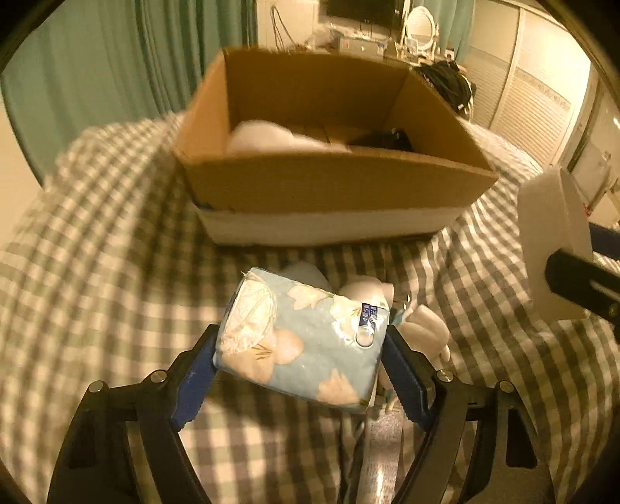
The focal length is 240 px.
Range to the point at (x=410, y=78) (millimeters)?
181 millimeters.
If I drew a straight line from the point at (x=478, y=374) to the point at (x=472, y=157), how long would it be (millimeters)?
159 millimeters.
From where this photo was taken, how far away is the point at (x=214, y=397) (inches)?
5 inches.
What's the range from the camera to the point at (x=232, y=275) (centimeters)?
18 centimeters.
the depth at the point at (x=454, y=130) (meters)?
0.15 meters.
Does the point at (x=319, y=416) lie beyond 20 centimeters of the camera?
No.
